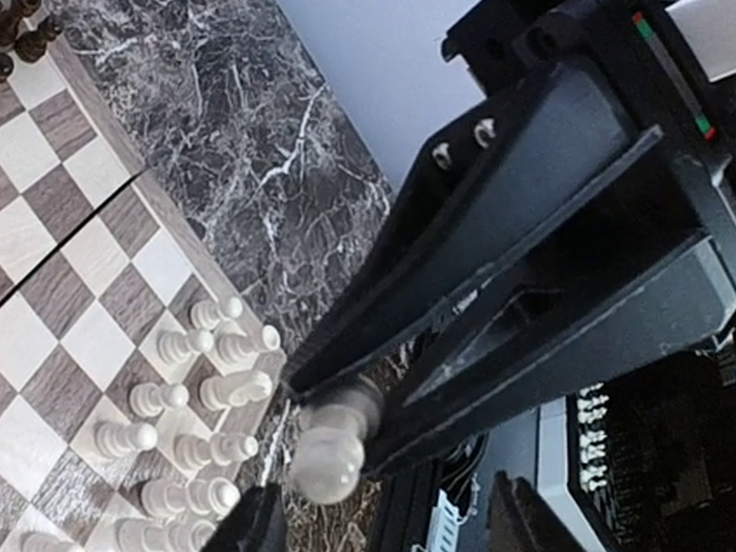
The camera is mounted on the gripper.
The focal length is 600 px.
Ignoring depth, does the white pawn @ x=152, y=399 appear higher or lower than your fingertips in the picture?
Higher
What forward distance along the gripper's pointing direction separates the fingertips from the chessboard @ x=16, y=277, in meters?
0.12 m
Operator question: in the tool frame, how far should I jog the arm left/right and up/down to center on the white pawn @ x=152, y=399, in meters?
Left by 0.10 m and down by 0.09 m
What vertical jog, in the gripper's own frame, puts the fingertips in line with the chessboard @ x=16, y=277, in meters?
Down by 0.03 m
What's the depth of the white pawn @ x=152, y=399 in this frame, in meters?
0.24 m
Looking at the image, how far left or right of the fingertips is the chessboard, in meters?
Left by 0.15 m
